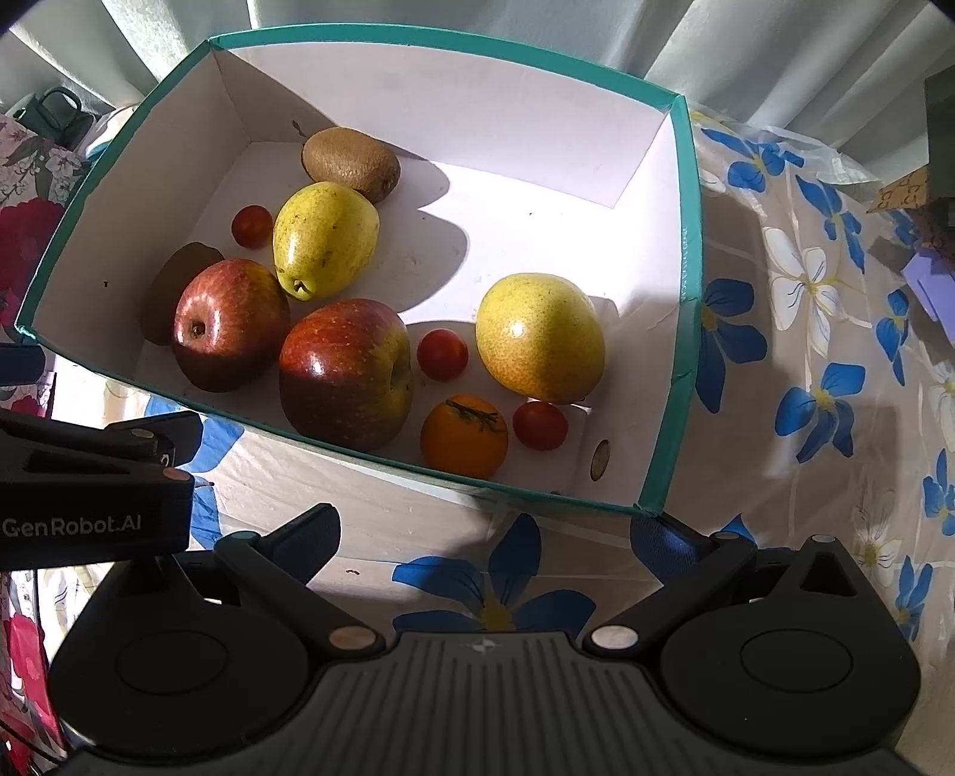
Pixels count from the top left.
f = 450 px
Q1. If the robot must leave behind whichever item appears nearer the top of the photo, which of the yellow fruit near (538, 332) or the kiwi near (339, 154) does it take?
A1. The yellow fruit

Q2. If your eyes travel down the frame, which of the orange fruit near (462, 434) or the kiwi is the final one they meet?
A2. The orange fruit

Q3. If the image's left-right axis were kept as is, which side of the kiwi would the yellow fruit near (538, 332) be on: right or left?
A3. Right

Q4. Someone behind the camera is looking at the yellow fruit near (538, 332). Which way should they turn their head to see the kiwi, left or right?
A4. Left

